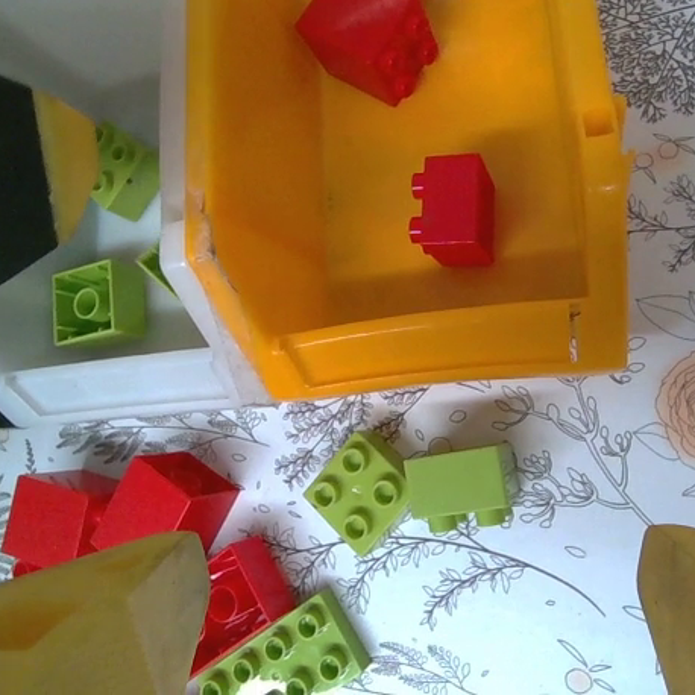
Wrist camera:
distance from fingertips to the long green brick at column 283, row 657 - 6 in
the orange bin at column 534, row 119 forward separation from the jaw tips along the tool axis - 7 in
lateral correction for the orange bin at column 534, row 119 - right
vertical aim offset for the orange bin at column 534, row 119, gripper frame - up by 2 in
